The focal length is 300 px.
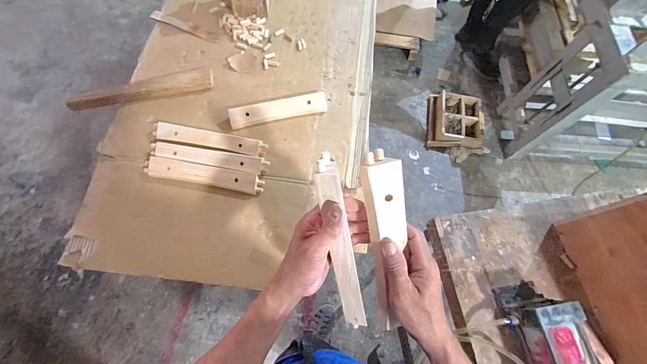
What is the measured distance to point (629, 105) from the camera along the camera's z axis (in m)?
1.143

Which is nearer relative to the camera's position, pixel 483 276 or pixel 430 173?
pixel 483 276

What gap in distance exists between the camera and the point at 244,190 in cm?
68.9

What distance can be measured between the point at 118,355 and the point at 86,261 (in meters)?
0.901

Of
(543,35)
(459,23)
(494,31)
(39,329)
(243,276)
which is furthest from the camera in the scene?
(459,23)

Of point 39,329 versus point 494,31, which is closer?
point 39,329

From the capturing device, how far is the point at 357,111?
0.800 m

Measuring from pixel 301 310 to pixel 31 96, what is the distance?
189.5 cm

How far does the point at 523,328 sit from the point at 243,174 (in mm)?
661

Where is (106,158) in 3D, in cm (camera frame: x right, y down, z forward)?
(-51.3, -5.7, 70.2)

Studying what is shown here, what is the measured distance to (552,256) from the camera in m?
0.702

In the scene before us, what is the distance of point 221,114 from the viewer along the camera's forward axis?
0.780 meters

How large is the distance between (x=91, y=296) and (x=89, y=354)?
9.07 inches

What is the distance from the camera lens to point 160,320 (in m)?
1.300

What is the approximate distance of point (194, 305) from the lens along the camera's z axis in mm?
1324

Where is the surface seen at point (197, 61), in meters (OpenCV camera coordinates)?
(-0.351, -0.334, 0.826)

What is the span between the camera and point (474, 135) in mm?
1690

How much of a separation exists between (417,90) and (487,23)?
1.837 ft

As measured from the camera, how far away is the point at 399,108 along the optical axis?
180.6 centimetres

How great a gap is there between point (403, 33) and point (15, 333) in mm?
2471

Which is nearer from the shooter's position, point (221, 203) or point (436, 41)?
point (221, 203)

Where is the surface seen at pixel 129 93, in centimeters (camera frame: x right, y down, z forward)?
(-48.6, -22.2, 74.3)

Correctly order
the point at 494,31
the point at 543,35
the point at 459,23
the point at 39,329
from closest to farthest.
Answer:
the point at 39,329
the point at 543,35
the point at 494,31
the point at 459,23
